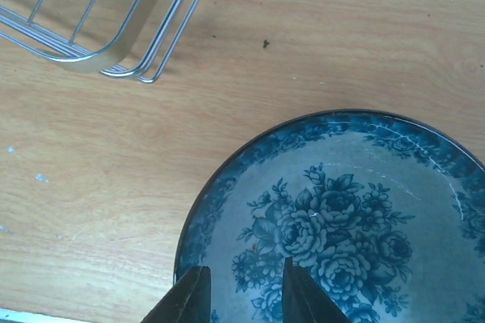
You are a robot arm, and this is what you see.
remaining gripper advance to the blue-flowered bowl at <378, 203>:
48 millimetres
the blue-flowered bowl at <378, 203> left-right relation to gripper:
right
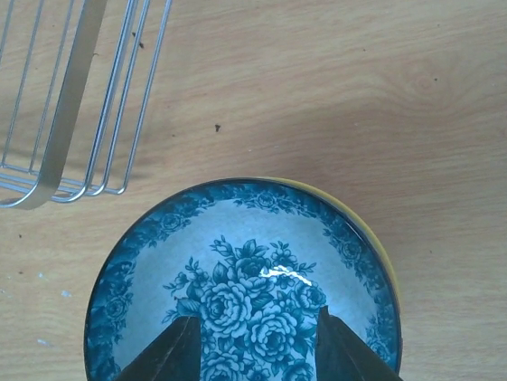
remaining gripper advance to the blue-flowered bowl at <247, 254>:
75 millimetres
